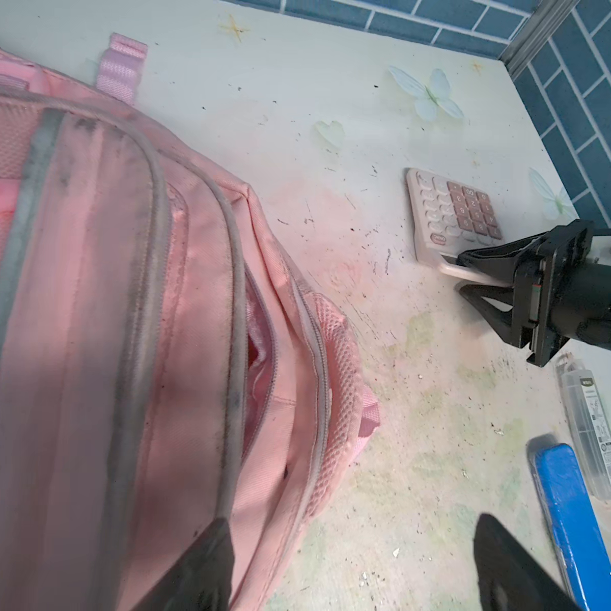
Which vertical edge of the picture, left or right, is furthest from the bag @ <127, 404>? right
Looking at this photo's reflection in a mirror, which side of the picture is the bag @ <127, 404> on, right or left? right
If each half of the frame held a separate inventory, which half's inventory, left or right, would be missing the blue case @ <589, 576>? left
